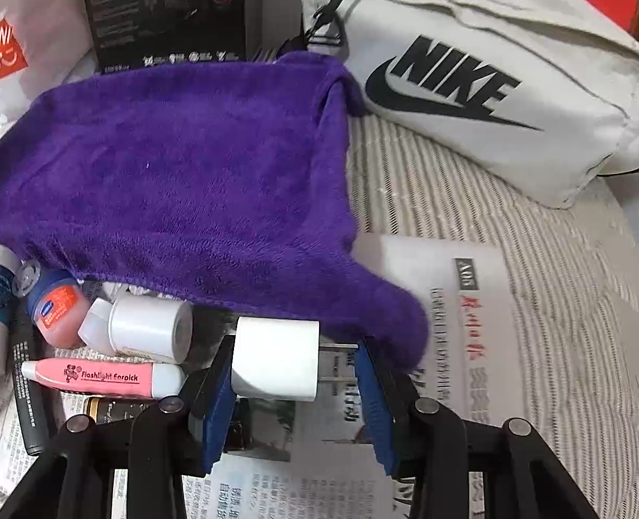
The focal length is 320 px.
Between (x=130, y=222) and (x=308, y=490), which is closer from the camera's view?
(x=308, y=490)

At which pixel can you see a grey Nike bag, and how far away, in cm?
(475,81), 18.5 cm

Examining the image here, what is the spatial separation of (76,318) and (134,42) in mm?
349

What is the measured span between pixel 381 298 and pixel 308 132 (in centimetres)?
15.4

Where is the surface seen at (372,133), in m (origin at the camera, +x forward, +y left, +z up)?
(0.253, -0.046, 0.106)

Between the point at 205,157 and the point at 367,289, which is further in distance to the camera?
the point at 205,157

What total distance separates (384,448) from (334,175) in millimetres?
132

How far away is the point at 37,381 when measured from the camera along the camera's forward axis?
0.328ft

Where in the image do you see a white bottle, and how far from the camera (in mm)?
(147,328), 116 mm

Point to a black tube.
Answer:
[29,404]

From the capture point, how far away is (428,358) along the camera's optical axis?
0.143m

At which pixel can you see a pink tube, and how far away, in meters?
(105, 378), 0.110 meters

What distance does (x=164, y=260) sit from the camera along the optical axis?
12.7cm

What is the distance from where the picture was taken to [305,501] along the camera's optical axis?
103 mm

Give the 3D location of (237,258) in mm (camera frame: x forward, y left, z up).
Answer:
(126, 33, 0)

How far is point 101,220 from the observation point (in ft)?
0.561

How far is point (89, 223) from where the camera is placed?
0.169 meters

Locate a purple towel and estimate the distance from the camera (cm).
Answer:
(168, 190), 18.9 cm

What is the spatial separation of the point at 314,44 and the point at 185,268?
210mm

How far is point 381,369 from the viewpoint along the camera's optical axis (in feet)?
0.303

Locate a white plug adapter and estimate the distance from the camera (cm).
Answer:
(274, 359), 9.6 cm

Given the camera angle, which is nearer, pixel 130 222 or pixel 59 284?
pixel 59 284

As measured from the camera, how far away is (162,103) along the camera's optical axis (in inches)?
9.91
